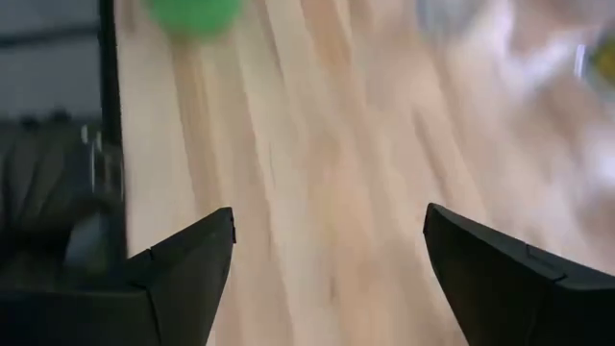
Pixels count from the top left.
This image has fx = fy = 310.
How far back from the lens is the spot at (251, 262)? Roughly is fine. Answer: Looks like 30 cm.
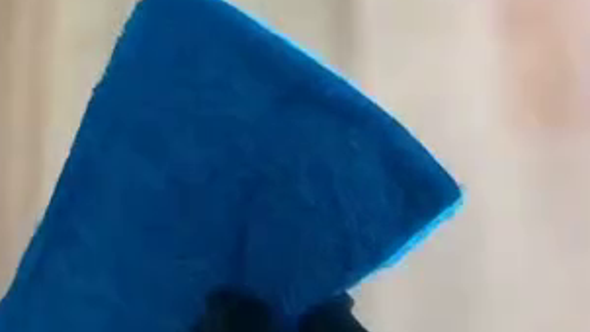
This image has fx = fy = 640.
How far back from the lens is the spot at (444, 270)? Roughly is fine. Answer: Looks like 18 cm.
